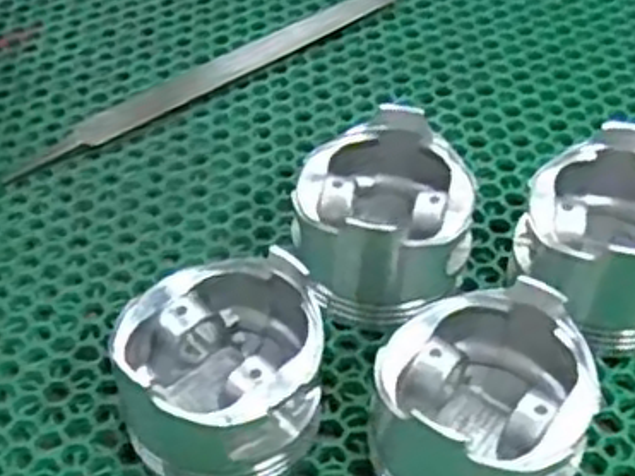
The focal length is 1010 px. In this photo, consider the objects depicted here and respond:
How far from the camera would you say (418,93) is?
1.722 feet

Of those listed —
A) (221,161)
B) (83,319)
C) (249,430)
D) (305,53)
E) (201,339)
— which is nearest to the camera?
(249,430)

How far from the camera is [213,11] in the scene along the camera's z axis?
575 millimetres

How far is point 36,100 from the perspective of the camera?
0.518 meters

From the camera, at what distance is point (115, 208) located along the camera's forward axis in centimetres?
46.0

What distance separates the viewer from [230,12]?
572mm

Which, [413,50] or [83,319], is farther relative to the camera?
[413,50]

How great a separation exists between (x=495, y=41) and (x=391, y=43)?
5.6 cm

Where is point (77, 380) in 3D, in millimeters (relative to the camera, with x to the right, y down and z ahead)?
(-93, 56, 388)

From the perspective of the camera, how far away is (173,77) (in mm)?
523

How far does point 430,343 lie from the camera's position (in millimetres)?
348

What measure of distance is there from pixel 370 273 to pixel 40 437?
141 millimetres

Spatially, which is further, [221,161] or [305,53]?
[305,53]

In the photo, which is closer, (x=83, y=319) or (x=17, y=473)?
(x=17, y=473)

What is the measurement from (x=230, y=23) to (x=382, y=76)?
95 millimetres

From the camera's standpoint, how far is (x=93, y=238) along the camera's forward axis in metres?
0.447

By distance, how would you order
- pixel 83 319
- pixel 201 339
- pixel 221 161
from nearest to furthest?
pixel 201 339 → pixel 83 319 → pixel 221 161

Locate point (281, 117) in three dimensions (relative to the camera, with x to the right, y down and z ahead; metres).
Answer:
(-0.018, -0.060, 0.505)

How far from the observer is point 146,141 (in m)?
0.493

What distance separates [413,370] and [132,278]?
0.472 feet

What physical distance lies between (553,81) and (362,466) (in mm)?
257

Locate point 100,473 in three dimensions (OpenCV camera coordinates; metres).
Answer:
(-0.079, 0.085, 0.360)

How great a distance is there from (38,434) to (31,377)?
0.027 m
